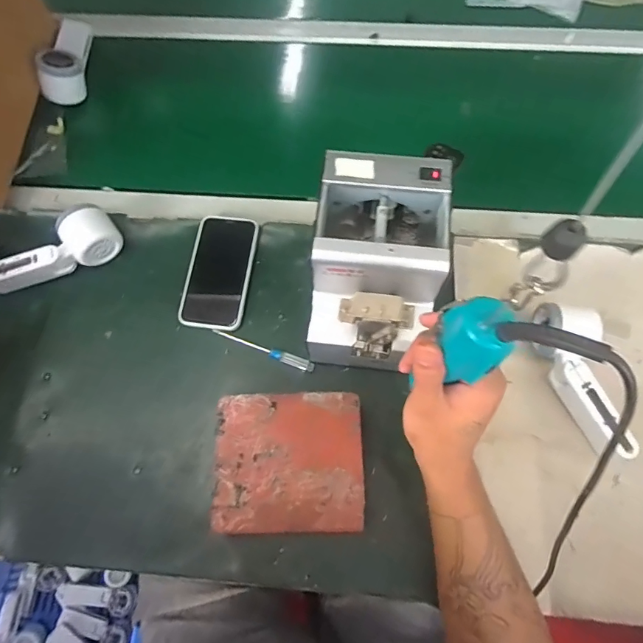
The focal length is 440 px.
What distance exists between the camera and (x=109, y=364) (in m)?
0.518

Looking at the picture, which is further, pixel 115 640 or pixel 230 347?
pixel 115 640

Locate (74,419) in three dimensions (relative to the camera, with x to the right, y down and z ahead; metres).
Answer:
(-0.274, 0.109, 0.494)

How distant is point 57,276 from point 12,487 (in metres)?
0.240

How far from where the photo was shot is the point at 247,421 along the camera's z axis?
0.447 metres

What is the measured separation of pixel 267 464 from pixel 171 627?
31.0 centimetres

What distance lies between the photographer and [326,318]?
1.497 ft

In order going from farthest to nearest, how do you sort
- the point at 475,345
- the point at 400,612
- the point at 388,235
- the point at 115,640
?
the point at 115,640, the point at 400,612, the point at 388,235, the point at 475,345

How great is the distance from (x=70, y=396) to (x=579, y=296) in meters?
0.606

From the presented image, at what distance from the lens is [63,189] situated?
603 millimetres

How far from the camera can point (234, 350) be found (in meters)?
0.515

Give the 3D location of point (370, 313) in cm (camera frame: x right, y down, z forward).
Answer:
(4.6, -0.8, 41.9)

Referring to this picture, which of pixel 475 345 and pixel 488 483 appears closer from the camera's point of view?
pixel 475 345

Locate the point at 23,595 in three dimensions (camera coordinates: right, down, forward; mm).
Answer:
(-702, 646, 1049)

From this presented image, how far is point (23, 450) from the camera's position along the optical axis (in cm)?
48.5

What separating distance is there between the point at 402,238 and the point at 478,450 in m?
0.245

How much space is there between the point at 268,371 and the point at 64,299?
0.884 feet

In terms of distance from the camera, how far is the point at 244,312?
53.2 cm

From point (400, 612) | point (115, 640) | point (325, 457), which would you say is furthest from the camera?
point (115, 640)

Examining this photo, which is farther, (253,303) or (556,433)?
(253,303)

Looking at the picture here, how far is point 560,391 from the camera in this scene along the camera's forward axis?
47.4 cm

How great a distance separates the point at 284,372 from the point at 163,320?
0.521 ft

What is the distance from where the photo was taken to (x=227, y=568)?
436mm
